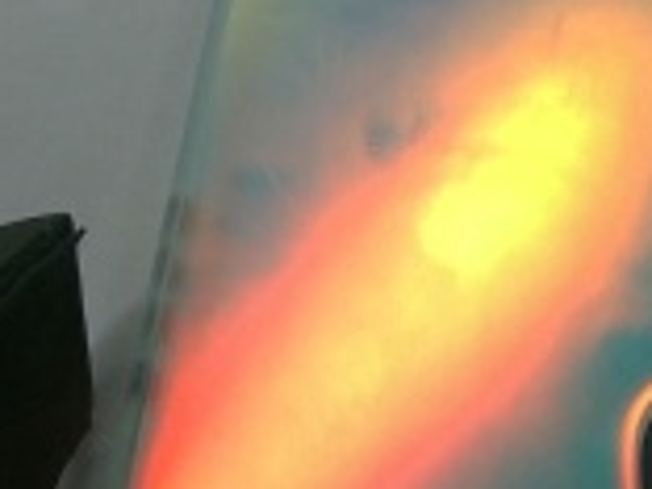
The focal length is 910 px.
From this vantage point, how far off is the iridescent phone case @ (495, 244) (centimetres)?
The camera is 10.7 centimetres from the iridescent phone case @ (495, 244).
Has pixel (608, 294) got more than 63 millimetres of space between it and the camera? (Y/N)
Y
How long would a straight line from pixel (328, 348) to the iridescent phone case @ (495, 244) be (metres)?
They're about 0.023 metres apart.
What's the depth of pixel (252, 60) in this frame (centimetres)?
Approximately 12.2 centimetres.
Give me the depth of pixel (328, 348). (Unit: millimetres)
That's 103 millimetres.
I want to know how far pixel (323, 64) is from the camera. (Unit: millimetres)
Around 119 millimetres.
